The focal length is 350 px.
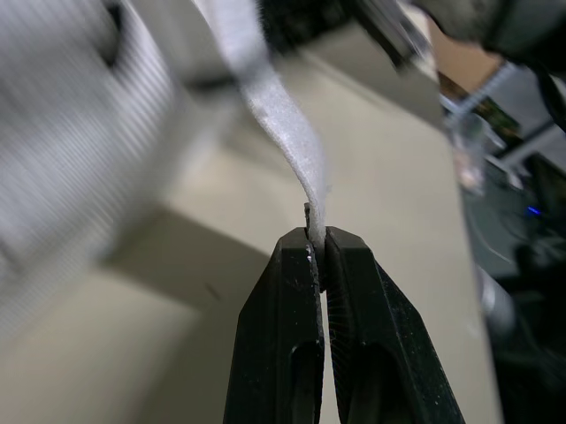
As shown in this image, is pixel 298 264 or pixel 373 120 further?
pixel 373 120

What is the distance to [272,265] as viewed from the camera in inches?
3.04

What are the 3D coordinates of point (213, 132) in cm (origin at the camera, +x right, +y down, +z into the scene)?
(-2.8, -3.4, 14.3)

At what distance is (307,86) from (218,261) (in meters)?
0.127

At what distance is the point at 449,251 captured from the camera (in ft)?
0.603

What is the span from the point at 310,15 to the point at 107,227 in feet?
0.399

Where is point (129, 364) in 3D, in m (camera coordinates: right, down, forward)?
(-0.039, 0.039, 0.089)

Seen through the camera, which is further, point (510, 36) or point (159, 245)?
point (510, 36)

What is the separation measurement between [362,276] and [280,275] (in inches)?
0.65

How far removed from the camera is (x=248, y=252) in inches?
4.90

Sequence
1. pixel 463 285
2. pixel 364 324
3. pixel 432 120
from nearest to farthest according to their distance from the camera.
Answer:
pixel 364 324 → pixel 463 285 → pixel 432 120

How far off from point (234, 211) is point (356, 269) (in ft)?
0.222

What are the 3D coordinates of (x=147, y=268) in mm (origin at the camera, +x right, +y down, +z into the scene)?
(-40, 16, 103)

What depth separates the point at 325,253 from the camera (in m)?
0.086

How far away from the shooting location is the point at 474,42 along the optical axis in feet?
0.678

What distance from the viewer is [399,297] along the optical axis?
0.070 metres

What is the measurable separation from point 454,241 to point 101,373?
17.6 centimetres

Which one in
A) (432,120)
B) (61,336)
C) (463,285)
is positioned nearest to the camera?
(61,336)

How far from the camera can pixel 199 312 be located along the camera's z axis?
0.105 meters

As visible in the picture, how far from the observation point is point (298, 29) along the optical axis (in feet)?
0.517

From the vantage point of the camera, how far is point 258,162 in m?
0.149

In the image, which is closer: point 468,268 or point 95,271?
point 95,271
